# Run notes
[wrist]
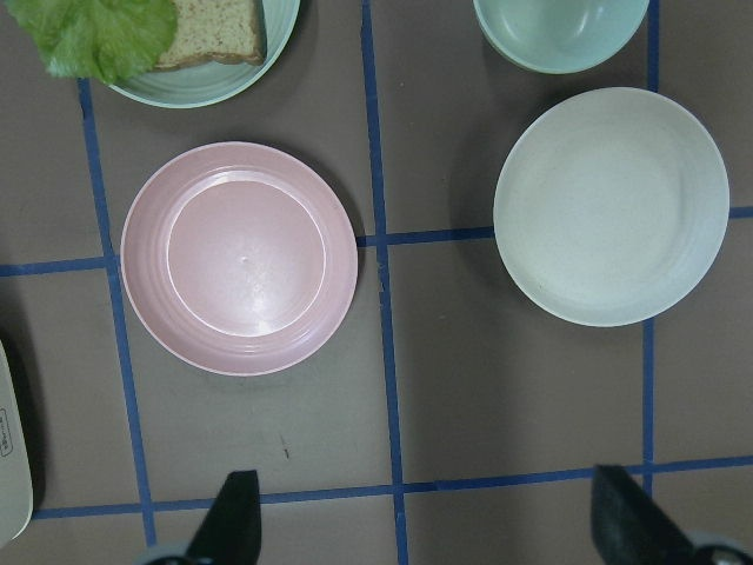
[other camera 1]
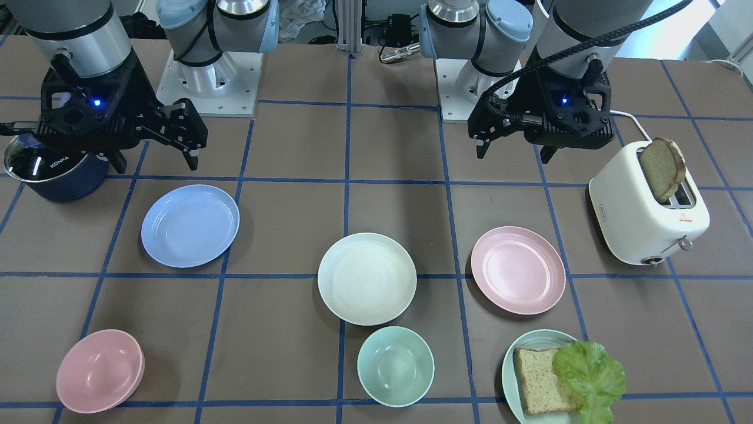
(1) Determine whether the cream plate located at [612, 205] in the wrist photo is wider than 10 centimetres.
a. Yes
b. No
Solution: a
